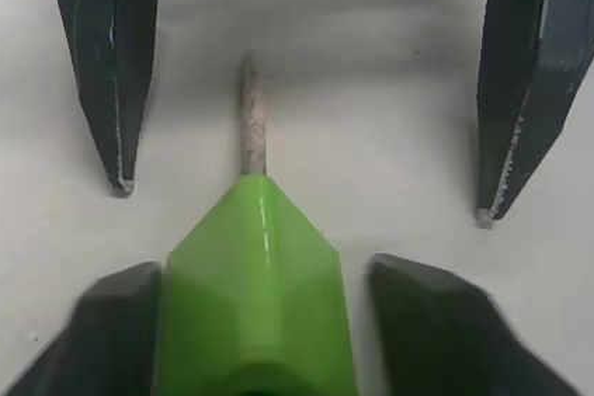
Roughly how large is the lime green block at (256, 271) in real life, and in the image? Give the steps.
True size ≈ 3.4 cm
Endpoints: (256, 176), (256, 392)
Size in pixels = 392 - 176 = 216 px
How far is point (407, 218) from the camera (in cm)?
10.6
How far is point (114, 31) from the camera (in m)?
0.10
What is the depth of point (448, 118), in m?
0.12
